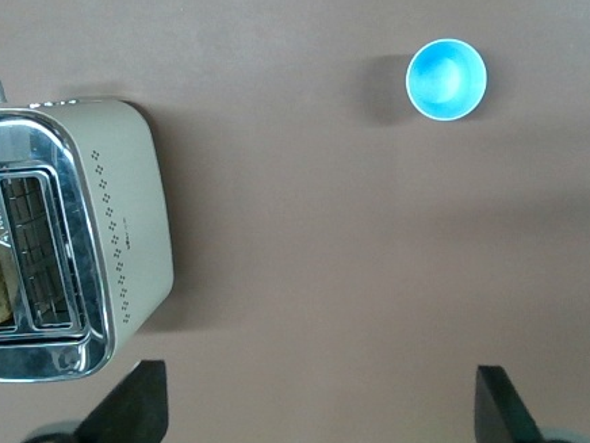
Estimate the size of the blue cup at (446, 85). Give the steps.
Actual size: about 8.1 cm
Endpoints: (446, 39), (446, 119)
Apparent size = 119 - 39 = 80 px
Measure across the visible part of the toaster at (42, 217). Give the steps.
Actual size: about 25.1 cm
Endpoints: (31, 105), (59, 380)
Apparent size = sqrt((59 - 31)^2 + (380 - 105)^2) = 276 px
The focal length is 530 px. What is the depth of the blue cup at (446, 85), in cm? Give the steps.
Distance from the camera = focal length * actual size / apparent size = 530 * 8.1 / 80 = 53.7 cm
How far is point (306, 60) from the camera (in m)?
0.585
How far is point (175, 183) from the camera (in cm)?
62.0
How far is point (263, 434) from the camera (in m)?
0.695
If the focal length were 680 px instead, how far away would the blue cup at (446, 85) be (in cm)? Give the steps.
Distance from the camera = focal length * actual size / apparent size = 680 * 8.1 / 80 = 68.8 cm
